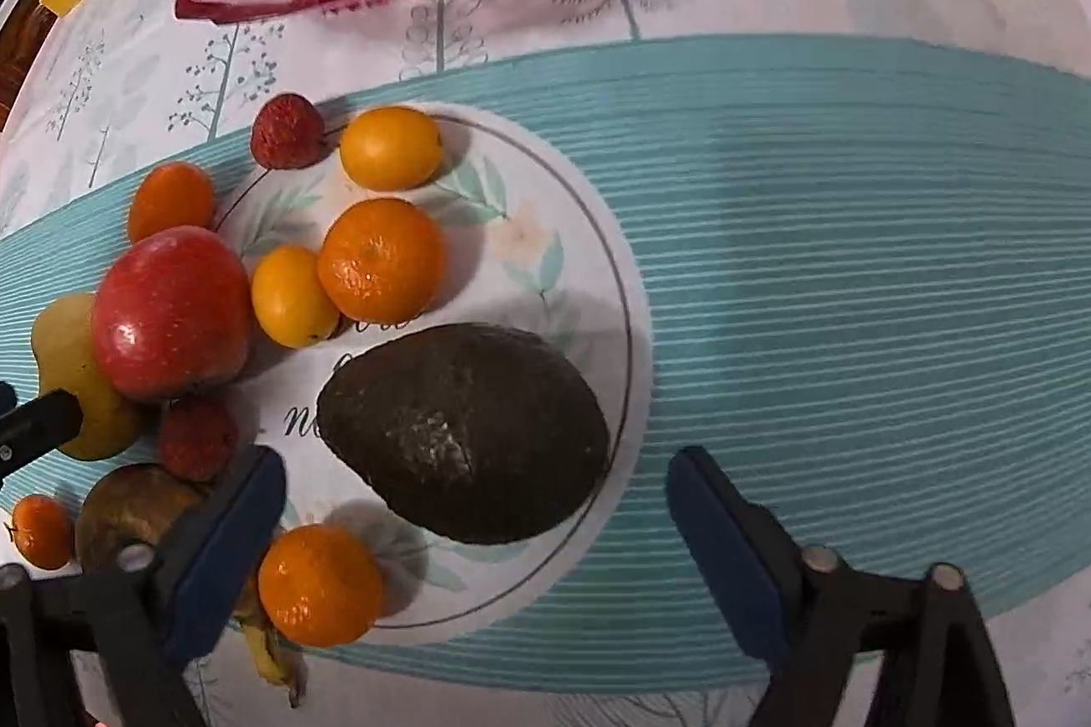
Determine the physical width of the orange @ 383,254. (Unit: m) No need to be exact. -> Just about 0.04m.
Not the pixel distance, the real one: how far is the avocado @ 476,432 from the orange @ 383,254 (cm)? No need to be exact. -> Roughly 6cm in a straight line.
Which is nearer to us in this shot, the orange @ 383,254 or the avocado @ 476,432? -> Closer: the avocado
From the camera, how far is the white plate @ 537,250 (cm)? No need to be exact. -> Around 16cm.
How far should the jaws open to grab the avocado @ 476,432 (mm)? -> Roughly 63mm.
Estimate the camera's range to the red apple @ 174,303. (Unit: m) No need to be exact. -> 0.14m from the camera.
